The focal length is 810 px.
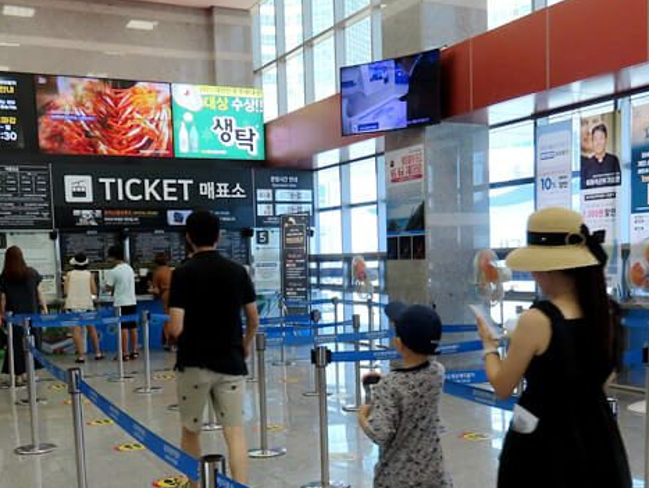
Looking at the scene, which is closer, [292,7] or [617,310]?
[617,310]

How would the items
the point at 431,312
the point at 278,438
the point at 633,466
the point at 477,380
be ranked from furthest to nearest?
the point at 278,438 > the point at 633,466 > the point at 477,380 > the point at 431,312

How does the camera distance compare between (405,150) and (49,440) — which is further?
(405,150)

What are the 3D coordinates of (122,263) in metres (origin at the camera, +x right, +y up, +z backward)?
(-2.86, -0.31, -11.74)

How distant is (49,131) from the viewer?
13.0m

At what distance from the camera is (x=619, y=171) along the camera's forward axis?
8.45 meters

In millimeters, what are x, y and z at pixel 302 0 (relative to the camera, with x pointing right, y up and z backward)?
(-406, 4643, -16461)

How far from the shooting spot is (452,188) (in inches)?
399

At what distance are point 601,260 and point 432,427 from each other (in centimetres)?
90

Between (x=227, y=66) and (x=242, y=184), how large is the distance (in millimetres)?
4455

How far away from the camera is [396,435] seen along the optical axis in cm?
295

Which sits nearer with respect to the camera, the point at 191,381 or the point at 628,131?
the point at 191,381

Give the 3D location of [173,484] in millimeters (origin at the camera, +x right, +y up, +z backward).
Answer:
(-987, -1568, -5183)

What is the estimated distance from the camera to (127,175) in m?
13.6

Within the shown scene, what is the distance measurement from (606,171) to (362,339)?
3396mm

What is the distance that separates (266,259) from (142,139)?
283 cm

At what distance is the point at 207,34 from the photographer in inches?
718

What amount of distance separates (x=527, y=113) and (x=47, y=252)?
766 centimetres

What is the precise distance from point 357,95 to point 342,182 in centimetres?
436

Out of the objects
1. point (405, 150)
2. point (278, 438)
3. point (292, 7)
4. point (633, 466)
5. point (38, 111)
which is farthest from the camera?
point (292, 7)

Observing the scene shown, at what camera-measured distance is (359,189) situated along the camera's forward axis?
47.5 ft

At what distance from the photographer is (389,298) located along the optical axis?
10.8 metres

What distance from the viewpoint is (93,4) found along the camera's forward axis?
681 inches
